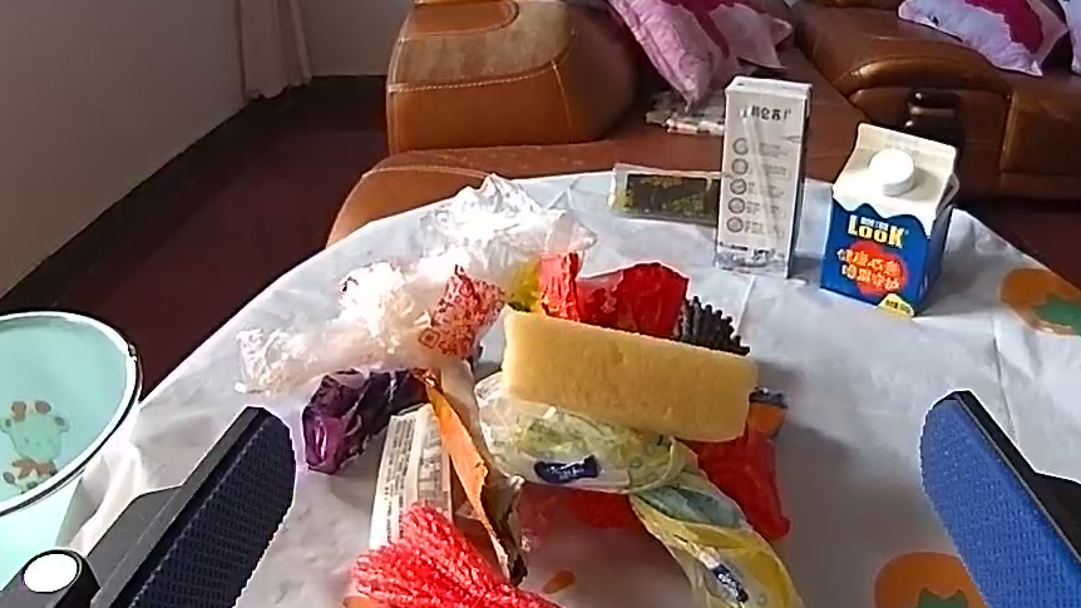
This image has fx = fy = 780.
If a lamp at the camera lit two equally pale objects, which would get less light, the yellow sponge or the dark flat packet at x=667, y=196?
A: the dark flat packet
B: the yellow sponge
A
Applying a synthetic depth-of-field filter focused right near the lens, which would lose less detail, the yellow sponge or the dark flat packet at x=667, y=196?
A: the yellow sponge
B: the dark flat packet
A
